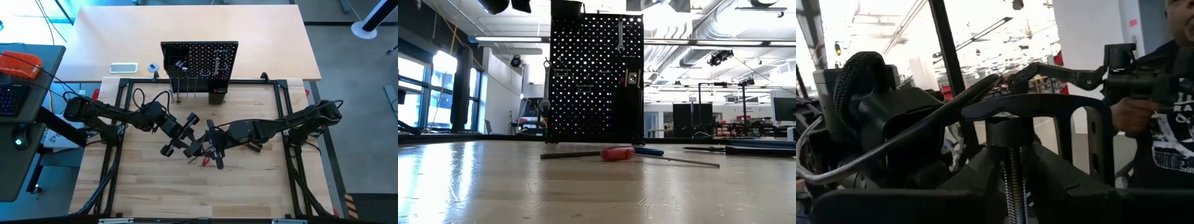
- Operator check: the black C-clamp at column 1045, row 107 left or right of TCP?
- right
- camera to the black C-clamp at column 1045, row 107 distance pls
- 95 millimetres
